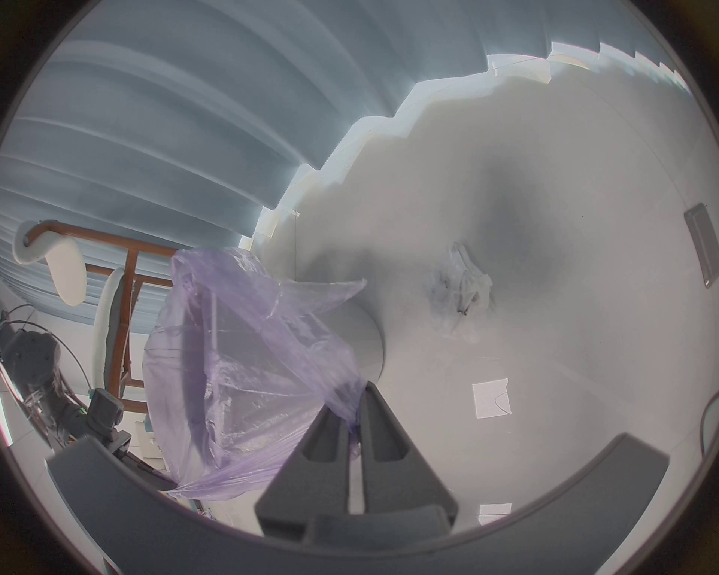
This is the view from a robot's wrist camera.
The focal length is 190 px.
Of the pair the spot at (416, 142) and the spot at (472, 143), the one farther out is the spot at (416, 142).
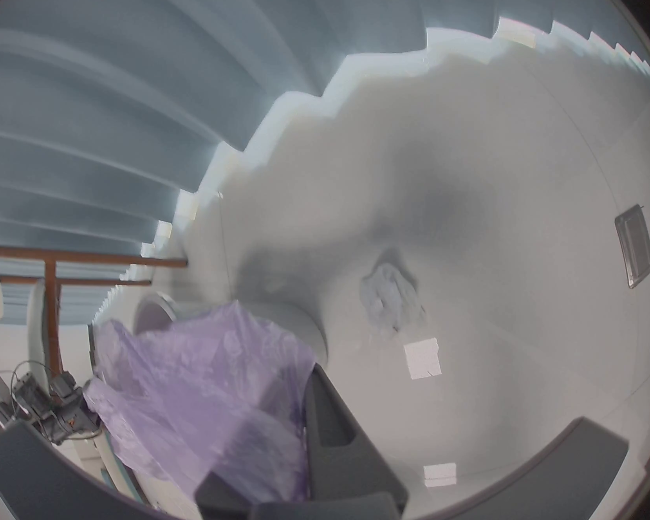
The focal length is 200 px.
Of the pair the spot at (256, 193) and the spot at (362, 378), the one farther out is the spot at (256, 193).
